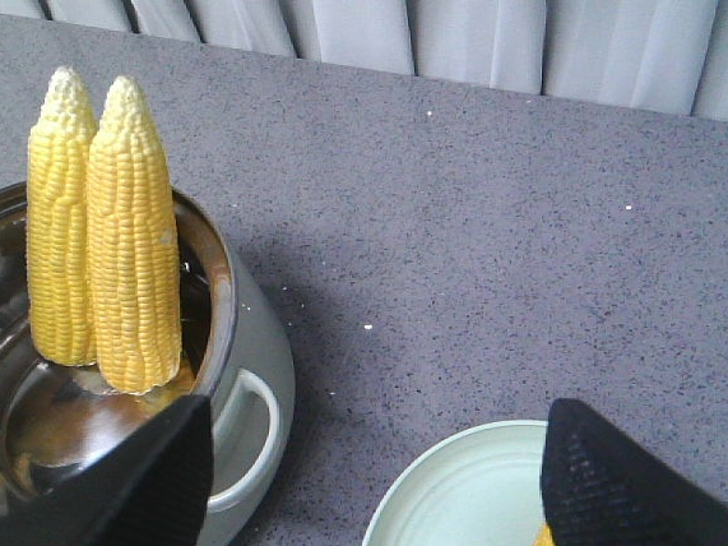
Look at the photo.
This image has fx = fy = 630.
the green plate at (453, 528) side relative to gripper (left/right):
right
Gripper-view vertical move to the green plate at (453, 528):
down
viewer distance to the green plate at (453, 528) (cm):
37.2
